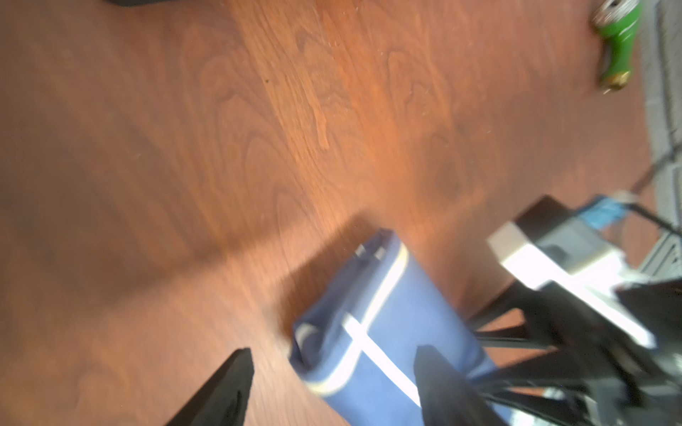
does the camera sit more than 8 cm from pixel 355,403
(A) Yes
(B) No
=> A
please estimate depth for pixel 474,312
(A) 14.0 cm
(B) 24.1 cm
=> B
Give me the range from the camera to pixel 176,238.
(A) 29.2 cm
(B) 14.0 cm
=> B
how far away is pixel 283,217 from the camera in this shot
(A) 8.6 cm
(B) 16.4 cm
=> B
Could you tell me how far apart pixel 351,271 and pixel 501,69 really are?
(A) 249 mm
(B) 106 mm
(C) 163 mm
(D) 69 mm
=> A
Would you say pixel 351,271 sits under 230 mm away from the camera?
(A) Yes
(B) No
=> A
